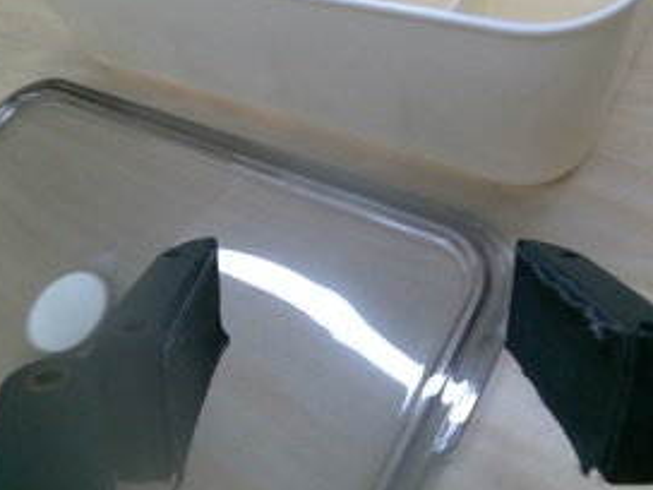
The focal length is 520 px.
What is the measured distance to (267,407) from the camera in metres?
0.175

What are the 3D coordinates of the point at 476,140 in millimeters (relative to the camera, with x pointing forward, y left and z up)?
(177, -51, 35)

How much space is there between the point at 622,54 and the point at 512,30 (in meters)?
0.044

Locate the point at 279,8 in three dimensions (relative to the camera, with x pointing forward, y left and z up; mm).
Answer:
(166, 15, 76)

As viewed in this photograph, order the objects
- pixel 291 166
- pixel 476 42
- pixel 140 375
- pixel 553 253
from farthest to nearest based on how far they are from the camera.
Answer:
1. pixel 291 166
2. pixel 476 42
3. pixel 553 253
4. pixel 140 375

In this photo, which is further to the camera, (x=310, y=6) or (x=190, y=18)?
(x=190, y=18)

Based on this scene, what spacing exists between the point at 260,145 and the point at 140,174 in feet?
0.202

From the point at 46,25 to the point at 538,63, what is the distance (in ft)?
1.127

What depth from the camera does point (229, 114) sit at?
254mm

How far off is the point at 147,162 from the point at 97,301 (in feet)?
0.251

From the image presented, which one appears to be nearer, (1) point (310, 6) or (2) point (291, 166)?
(1) point (310, 6)

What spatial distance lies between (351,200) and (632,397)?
0.485 ft

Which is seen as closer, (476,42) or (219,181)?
(476,42)

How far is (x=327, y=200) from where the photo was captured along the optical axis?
212 millimetres

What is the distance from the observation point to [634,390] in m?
0.069

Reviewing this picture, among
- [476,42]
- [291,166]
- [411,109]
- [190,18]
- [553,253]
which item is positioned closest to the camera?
[553,253]

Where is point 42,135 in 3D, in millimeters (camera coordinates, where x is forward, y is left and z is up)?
(286, 158, 61)

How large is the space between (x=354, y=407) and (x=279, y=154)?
4.56 inches

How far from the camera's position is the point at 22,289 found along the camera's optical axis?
231 millimetres

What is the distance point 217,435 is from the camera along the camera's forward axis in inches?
6.84

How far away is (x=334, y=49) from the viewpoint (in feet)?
0.562

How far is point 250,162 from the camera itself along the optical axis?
0.767 feet

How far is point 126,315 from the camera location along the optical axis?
0.073m
